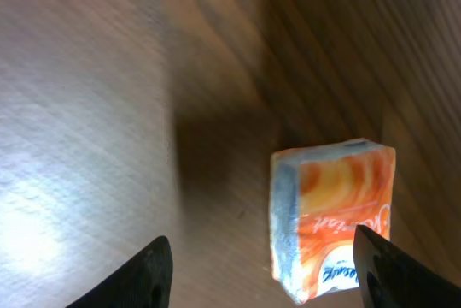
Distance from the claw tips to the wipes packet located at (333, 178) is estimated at 0.044 m.
